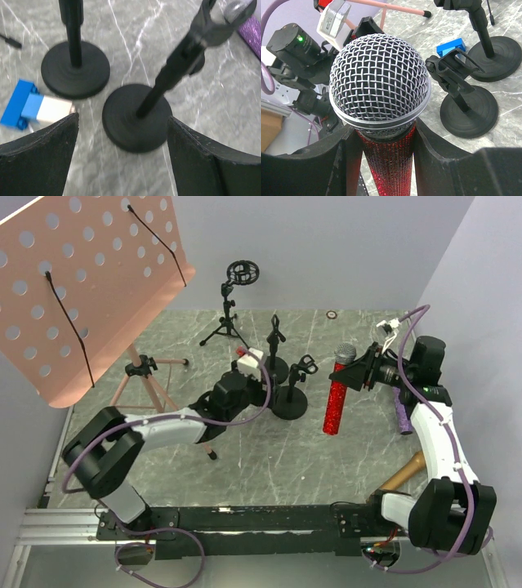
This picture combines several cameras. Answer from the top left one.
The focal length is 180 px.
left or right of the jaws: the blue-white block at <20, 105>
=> left
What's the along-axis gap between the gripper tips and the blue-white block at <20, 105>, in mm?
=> 55mm
